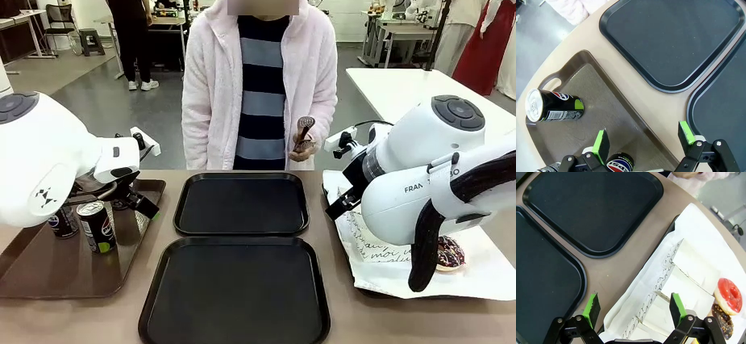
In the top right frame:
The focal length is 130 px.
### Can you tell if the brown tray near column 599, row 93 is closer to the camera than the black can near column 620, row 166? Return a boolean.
false

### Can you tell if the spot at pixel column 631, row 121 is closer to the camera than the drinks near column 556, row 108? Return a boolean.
false

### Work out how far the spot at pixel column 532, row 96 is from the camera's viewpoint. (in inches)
roughly 6.2 inches

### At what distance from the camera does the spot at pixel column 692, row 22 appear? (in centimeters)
roughly 24.2 centimeters

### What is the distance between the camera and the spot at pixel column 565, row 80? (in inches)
roughly 11.0 inches

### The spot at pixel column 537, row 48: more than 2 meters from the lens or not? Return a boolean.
false

